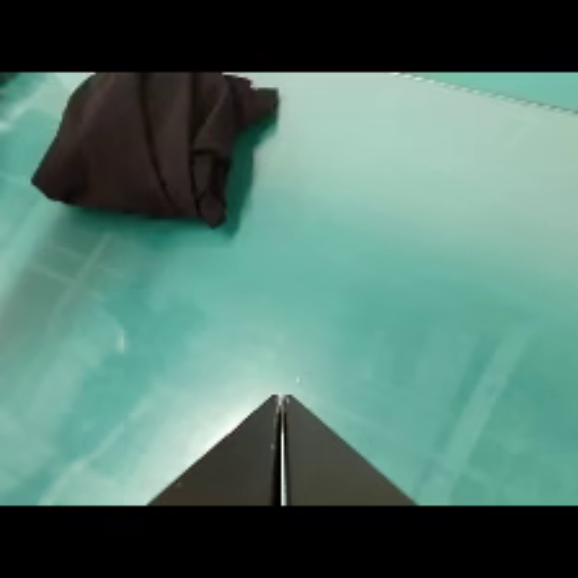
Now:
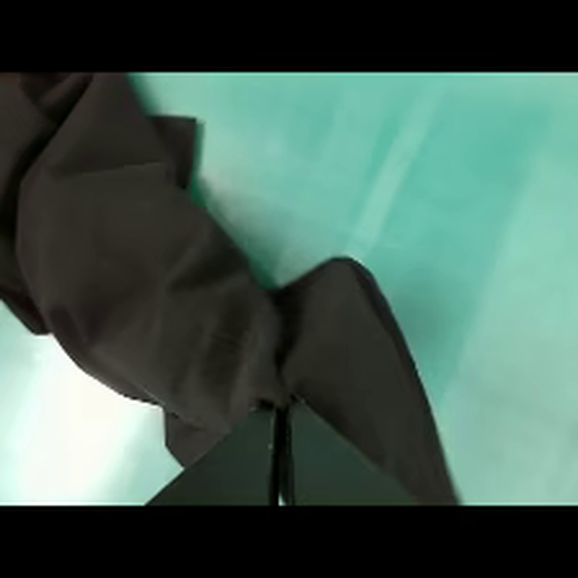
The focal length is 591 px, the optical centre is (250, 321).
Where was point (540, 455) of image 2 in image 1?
out of view
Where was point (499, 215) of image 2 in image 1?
out of view
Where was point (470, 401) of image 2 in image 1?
out of view
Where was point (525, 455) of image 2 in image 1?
out of view
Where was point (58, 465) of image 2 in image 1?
out of view
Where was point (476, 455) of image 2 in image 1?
out of view
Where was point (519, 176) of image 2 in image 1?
out of view
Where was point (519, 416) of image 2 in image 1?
out of view
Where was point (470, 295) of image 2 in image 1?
out of view
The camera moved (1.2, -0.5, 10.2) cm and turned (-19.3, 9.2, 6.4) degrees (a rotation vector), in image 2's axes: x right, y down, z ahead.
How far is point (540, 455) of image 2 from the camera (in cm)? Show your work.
In image 1: out of view, so can't triangulate
Depth by eye ~ 36.0 cm
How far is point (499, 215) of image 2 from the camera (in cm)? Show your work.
In image 1: out of view, so can't triangulate
Depth by eye ~ 36.6 cm
